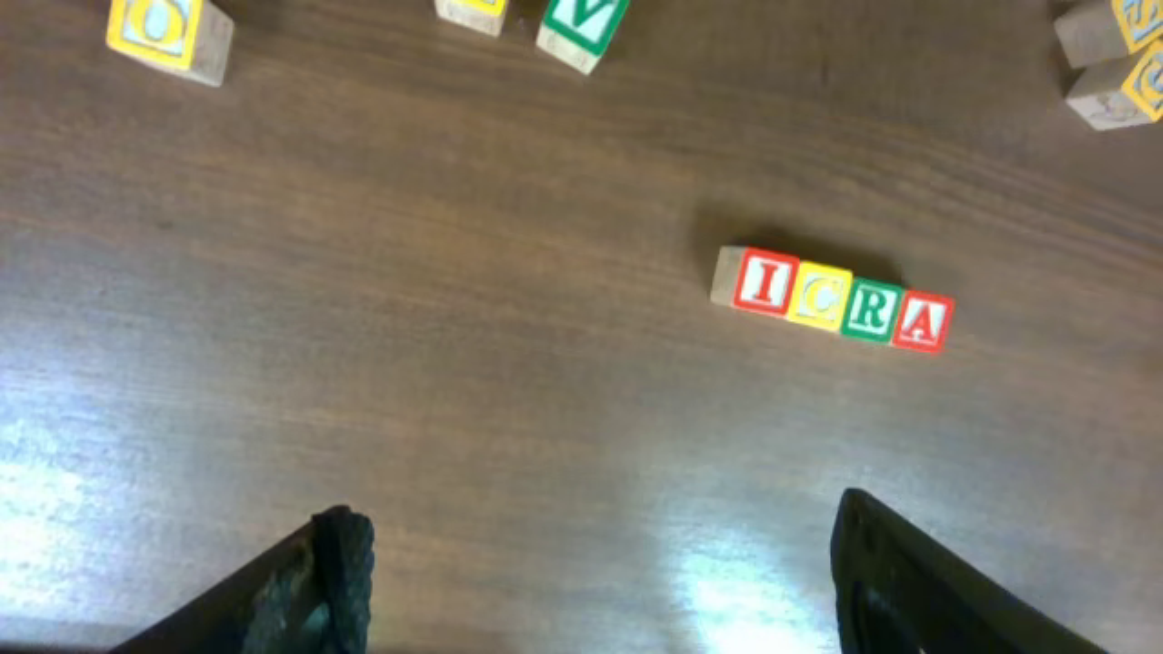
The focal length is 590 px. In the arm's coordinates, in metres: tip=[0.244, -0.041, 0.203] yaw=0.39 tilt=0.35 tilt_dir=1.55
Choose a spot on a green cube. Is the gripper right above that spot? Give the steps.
Green cube: at (874, 306)
Spot straight below the gripper: (519, 338)
Error right in the picture ≈ 0.178 m
Error up in the picture ≈ 0.019 m
Picture right, in the arm's axes = (cos(yaw), sin(yaw)) = (cos(0.39), sin(0.39)) = (0.925, 0.380)
Picture up, in the arm's axes = (-sin(yaw), cos(yaw)) = (-0.380, 0.925)
Move = error right × picture right + error up × picture up = 0.178 × (0.925, 0.380) + 0.019 × (-0.380, 0.925) = (0.157, 0.085) m
Target = tip + move = (0.244, -0.041) + (0.157, 0.085) = (0.401, 0.044) m
Length of the move = √(0.157² + 0.085²) = 0.179 m
Lined up (within 0.02 m)? 0.179 ≥ 0.02, so no
